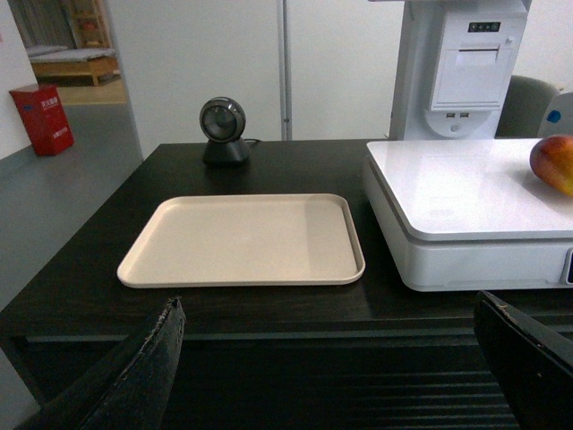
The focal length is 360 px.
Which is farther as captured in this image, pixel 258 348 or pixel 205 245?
pixel 205 245

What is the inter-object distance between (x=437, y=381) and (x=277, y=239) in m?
0.262

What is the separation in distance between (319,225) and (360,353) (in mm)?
203

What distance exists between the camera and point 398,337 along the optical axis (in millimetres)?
384

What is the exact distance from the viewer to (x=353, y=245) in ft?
1.583

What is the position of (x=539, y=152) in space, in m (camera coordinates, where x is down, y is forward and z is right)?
(-0.084, 0.429, 0.293)

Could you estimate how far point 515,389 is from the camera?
7.7cm

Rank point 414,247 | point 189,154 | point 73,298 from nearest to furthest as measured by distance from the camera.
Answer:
point 414,247, point 73,298, point 189,154

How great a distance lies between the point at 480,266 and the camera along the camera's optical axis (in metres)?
0.369

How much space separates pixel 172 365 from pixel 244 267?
37.6 centimetres

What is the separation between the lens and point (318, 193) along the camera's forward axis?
62.5 cm

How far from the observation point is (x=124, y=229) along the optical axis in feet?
1.775

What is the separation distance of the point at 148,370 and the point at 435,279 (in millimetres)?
352

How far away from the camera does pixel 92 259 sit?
47.9 centimetres

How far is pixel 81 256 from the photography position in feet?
1.592

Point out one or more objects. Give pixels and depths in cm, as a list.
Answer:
- mango (555, 163): 40.6 cm

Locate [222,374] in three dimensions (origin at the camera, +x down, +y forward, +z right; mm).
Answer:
(168, 397, -80)

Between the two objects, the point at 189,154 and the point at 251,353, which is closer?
the point at 251,353
